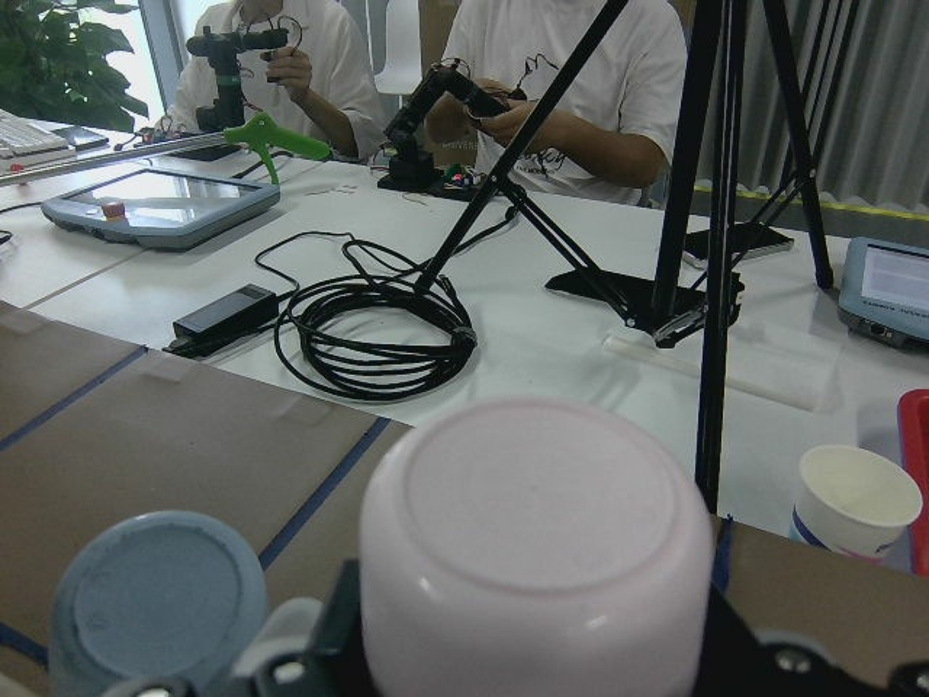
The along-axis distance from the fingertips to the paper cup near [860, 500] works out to 255 millimetres.
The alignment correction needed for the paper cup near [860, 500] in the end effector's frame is 232 millimetres to the right and 66 millimetres down.
